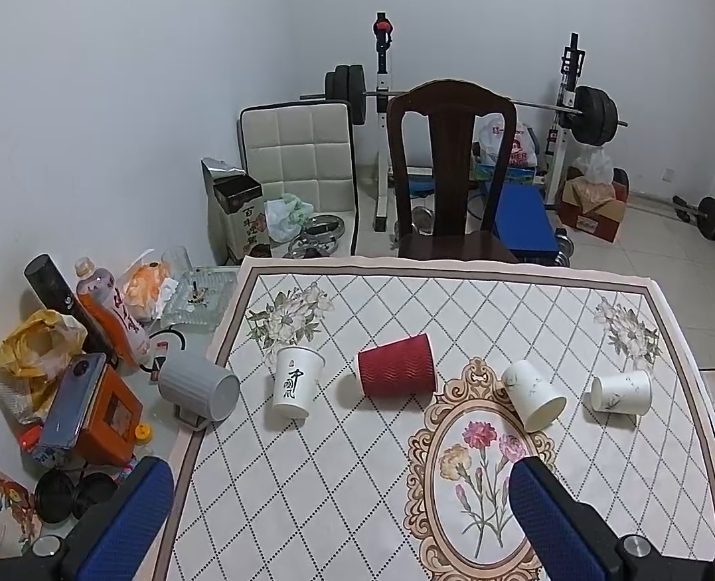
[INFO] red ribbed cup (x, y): (396, 366)
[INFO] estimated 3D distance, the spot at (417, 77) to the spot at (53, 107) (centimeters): 192
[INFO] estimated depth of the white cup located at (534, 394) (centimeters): 51
